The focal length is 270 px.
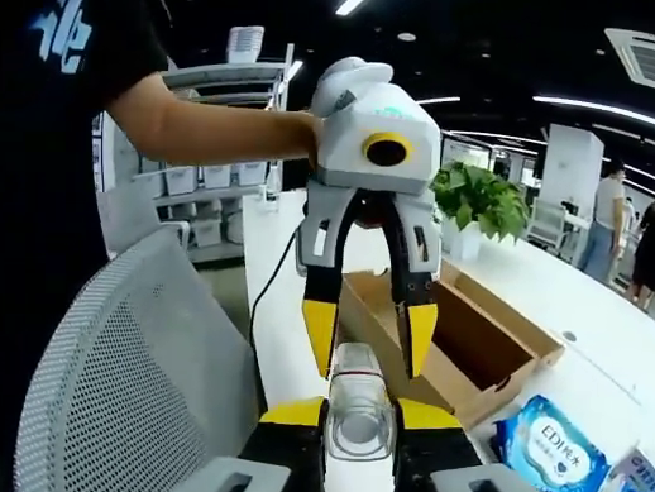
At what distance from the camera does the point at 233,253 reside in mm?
2477

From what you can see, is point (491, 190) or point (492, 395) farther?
point (491, 190)

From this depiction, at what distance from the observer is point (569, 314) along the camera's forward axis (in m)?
0.46

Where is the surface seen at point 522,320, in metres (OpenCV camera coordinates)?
(0.361, 0.132, 0.386)

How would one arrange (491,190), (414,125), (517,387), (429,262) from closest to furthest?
(414,125) → (429,262) → (517,387) → (491,190)

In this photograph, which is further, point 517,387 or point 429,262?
point 517,387

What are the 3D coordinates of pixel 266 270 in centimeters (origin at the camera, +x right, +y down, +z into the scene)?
(-15.3, 5.8, 65.4)

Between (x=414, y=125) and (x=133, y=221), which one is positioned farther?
(x=133, y=221)

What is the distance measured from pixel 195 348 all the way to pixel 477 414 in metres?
0.32

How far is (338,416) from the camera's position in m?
0.09

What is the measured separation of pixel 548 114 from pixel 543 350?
230.57 inches

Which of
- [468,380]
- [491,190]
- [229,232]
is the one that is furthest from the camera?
[229,232]

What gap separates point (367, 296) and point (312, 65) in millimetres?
4665

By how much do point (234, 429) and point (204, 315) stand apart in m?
0.14

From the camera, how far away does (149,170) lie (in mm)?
2058

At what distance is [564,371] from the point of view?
29.5 centimetres

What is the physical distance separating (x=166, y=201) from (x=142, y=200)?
1.781 feet

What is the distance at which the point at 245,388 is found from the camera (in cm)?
31.0

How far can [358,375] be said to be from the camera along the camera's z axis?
122mm

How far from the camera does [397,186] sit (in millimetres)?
172

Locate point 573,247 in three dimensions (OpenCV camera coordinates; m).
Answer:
(2.991, -0.086, 2.259)

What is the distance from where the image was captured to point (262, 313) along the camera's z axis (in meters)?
0.48

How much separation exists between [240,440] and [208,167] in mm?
2334
